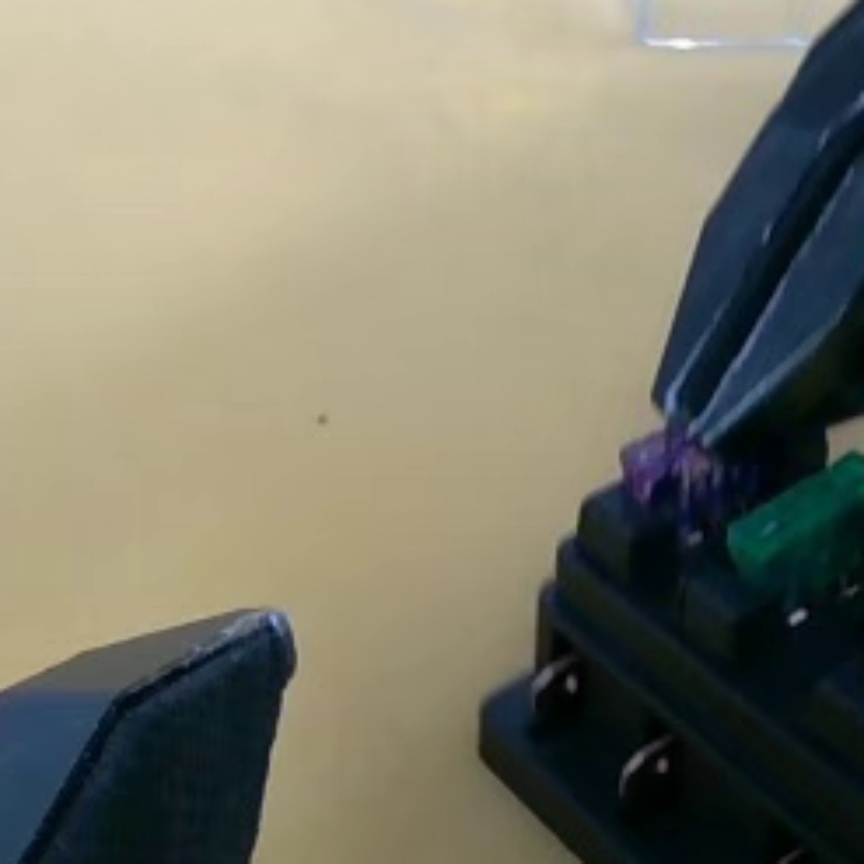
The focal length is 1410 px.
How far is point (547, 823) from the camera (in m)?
0.149
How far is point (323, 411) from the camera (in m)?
0.195
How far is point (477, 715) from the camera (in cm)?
15.9
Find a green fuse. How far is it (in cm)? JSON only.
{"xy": [795, 547], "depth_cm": 12.9}
